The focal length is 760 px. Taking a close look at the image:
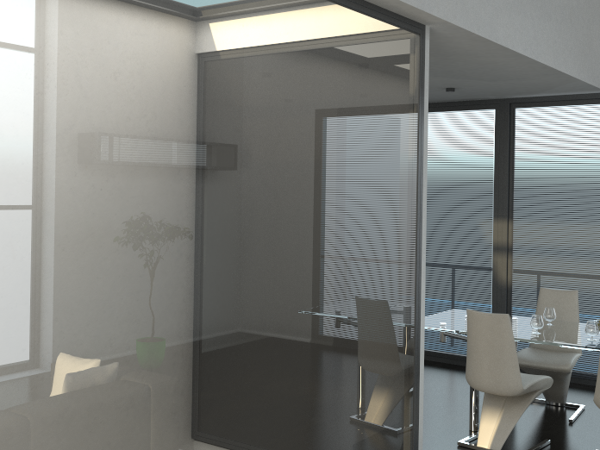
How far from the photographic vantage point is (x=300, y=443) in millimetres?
3462

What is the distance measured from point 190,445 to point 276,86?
1.47 m

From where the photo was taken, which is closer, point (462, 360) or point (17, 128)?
point (17, 128)

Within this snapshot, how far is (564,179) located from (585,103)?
0.74 m

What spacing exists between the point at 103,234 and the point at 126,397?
0.57 metres

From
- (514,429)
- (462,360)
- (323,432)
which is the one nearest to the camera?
(323,432)

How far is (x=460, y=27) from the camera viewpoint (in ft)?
14.1

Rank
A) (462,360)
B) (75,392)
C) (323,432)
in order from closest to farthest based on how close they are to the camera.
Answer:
(75,392) → (323,432) → (462,360)

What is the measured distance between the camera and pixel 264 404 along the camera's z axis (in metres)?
3.24

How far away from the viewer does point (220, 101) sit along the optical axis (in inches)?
116

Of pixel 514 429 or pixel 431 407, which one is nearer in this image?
pixel 514 429

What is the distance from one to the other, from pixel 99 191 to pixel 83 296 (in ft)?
1.12

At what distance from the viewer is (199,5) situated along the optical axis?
2.84 meters

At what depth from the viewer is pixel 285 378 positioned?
3356 mm

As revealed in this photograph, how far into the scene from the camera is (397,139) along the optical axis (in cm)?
407

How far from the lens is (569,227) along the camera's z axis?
712 centimetres

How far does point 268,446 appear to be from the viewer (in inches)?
129

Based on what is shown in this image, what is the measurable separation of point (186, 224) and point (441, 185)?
539 cm

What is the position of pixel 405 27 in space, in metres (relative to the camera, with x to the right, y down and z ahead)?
(0.57, -1.07, 4.08)

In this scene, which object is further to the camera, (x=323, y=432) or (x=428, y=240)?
(x=428, y=240)

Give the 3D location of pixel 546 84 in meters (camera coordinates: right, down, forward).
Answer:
(2.10, -1.20, 6.41)

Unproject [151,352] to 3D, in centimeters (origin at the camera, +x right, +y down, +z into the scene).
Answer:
(-52, 44, 273)

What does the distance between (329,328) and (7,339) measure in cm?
167
